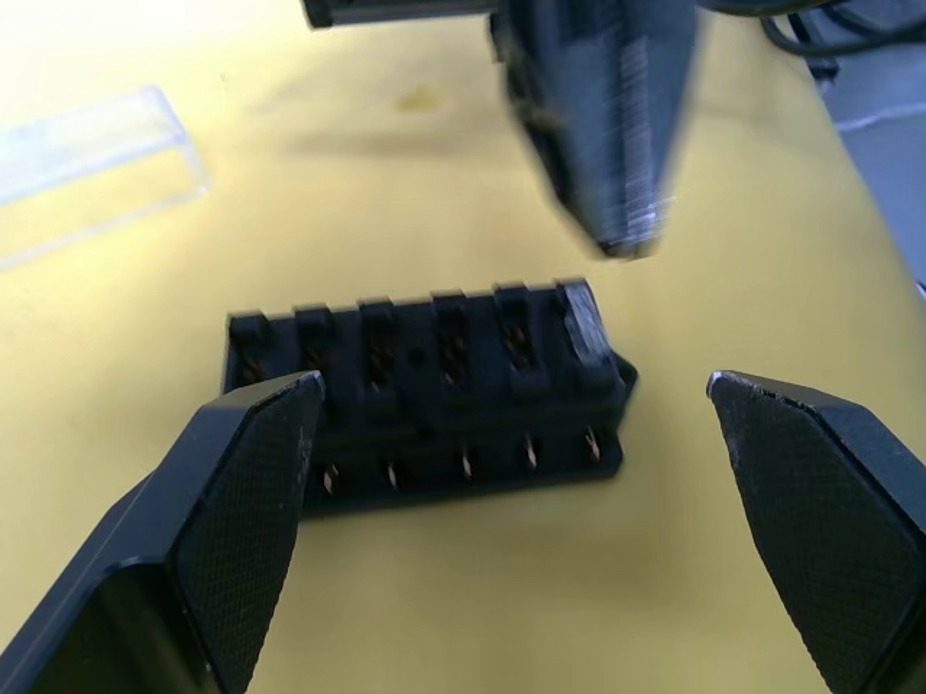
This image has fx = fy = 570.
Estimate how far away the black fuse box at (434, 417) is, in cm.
13.1
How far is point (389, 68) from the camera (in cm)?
23.7
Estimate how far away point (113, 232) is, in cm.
18.4
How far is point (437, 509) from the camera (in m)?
0.132
